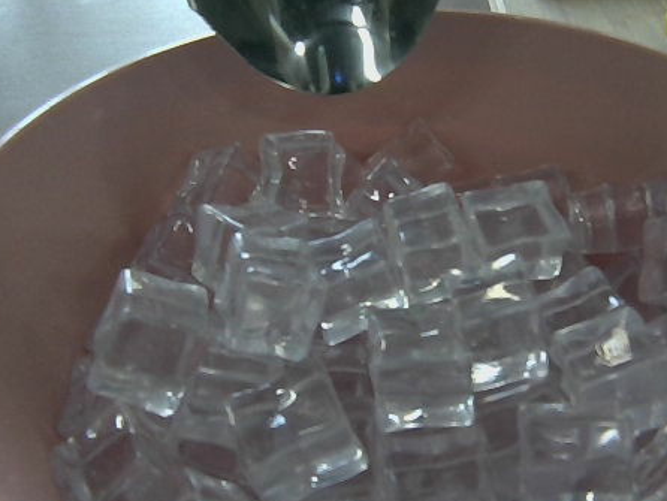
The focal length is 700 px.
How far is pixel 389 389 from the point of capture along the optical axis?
6.49 inches

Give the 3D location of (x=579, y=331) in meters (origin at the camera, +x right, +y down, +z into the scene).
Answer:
(0.062, 0.020, 0.172)

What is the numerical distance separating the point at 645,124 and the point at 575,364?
8.4cm

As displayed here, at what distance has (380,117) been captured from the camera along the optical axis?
0.240 meters

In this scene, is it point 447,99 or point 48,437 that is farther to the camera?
point 447,99

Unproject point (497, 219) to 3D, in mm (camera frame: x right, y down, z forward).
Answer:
(47, -9, 196)

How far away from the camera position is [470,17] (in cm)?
22.6

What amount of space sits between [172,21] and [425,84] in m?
0.294

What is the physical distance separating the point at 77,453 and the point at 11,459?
0.067 ft

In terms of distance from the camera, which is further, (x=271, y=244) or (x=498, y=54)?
(x=498, y=54)

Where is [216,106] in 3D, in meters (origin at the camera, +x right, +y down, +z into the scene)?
(-0.036, -0.044, 0.219)

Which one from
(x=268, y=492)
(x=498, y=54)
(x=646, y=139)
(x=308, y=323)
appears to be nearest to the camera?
(x=268, y=492)

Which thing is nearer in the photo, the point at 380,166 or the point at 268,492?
the point at 268,492

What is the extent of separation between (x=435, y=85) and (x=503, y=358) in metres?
0.107

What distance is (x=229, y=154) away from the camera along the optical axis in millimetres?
215

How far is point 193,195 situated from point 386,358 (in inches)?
3.10

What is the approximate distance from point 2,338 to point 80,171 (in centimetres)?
5.3

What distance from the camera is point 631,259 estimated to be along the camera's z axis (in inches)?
7.81

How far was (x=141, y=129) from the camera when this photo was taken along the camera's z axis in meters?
0.205

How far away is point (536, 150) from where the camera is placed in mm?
228

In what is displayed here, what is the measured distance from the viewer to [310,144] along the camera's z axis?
0.215 meters

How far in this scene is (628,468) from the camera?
0.137 metres

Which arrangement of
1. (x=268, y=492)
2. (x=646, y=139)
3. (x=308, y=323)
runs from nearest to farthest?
(x=268, y=492) < (x=308, y=323) < (x=646, y=139)
